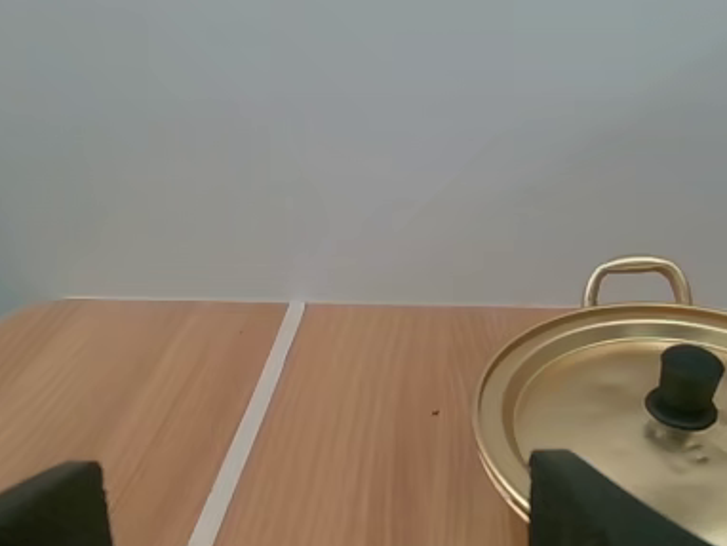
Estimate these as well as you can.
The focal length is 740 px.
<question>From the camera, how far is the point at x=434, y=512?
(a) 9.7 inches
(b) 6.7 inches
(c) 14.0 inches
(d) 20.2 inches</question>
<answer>(c) 14.0 inches</answer>
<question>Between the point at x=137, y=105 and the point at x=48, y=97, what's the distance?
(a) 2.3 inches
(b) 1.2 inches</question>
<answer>(a) 2.3 inches</answer>
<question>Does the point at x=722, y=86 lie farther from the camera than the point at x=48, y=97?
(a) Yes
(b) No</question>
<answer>(b) No</answer>
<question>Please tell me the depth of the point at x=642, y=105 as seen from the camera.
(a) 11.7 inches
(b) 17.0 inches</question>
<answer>(b) 17.0 inches</answer>
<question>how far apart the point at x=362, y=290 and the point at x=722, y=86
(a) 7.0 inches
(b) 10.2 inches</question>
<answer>(b) 10.2 inches</answer>
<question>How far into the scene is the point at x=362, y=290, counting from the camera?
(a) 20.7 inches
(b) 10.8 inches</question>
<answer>(a) 20.7 inches</answer>
